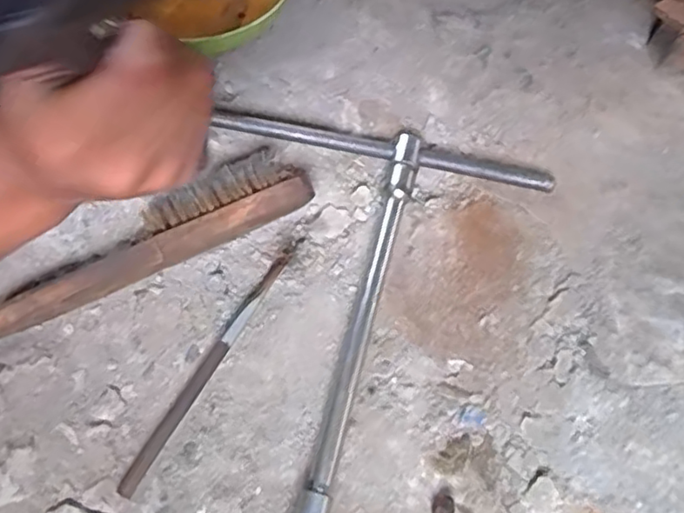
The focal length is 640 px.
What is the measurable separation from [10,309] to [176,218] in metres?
0.120

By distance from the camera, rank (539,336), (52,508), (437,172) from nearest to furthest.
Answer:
(52,508), (539,336), (437,172)

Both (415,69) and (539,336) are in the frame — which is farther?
(415,69)

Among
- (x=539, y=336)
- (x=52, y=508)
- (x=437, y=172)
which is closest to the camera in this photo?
(x=52, y=508)

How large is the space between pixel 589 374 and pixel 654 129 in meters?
0.217

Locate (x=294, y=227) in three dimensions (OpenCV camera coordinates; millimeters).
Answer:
(-37, -24, 493)

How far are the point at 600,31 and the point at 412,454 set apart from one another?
40.5cm

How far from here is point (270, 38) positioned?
1.859 feet

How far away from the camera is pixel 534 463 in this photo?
43.2 centimetres

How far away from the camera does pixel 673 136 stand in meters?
0.526

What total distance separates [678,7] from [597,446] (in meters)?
0.298

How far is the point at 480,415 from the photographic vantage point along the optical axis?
0.442m

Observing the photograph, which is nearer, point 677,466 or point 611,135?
point 677,466

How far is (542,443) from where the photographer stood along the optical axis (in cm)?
43.7

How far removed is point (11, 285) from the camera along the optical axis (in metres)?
0.456

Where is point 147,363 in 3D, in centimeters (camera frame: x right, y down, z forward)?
(-13.1, 7.1, 44.0)

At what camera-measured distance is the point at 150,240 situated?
443 millimetres

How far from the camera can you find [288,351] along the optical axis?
0.454 meters

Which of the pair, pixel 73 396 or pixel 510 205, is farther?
pixel 510 205

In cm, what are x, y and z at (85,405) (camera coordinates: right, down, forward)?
(-16.7, 9.5, 42.7)

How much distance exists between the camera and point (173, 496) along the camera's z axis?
16.13 inches

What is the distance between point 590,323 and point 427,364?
4.79 inches

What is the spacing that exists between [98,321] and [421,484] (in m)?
0.241
